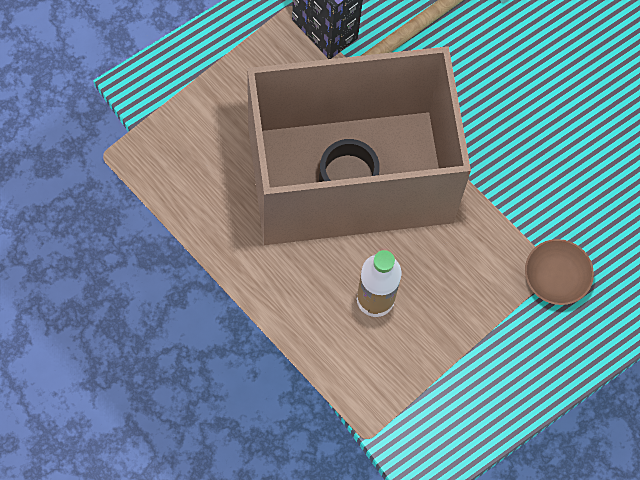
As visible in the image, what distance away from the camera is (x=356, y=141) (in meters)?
2.533

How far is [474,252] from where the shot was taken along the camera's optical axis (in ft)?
8.310

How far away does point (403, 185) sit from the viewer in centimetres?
235.9

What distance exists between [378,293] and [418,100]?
0.352 meters

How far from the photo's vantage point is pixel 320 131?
258.9 centimetres

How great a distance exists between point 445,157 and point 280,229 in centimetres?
27.8

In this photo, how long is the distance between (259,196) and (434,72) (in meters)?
0.326

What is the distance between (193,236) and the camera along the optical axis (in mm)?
2525

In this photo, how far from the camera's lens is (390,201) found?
2416mm

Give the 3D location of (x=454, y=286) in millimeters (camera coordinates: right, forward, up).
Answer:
(208, 2513, -72)

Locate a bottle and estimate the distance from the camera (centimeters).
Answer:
[378,284], 236.1 centimeters

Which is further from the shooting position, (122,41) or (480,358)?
(122,41)

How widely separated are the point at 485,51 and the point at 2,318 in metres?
1.193

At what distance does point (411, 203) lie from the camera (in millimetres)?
2436

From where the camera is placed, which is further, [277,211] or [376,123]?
[376,123]

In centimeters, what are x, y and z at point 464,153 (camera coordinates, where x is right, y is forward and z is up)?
(20.9, 234.9, 12.5)

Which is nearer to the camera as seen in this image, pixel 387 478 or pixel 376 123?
pixel 387 478

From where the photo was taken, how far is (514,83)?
2.635 metres
